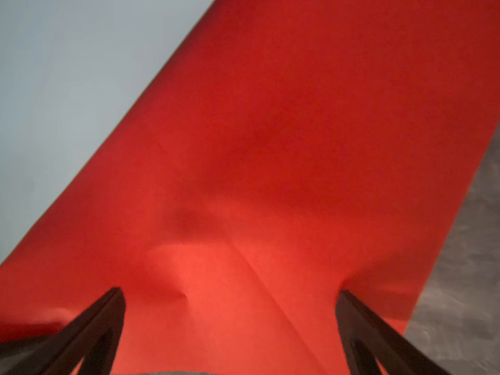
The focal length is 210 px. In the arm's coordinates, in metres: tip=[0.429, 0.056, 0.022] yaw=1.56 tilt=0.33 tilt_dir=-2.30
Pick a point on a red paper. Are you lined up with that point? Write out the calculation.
Red paper: pixel (274, 185)
Spot straight below the gripper: (235, 281)
Offset right in the picture ≈ 0.016 m
Offset up in the picture ≈ 0.048 m
Picture right, in the arm's axes = (cos(yaw), sin(yaw)) = (cos(1.56), sin(1.56)) = (0.011, 1.000)
Picture up, in the arm's axes = (-sin(yaw), cos(yaw)) = (-1.000, 0.011)
Move = offset right * picture right + offset up * picture up = 0.016 * (0.011, 1.000) + 0.048 * (-1.000, 0.011) = (-0.048, 0.017) m
Target = tip + move = (0.429, 0.056) + (-0.048, 0.017) = (0.381, 0.073) m
Distance to move = sqrt((-0.048)^2 + 0.017^2) = 0.051 m
Lined up (within 0.02 m)? 0.051 >= 0.02, so no
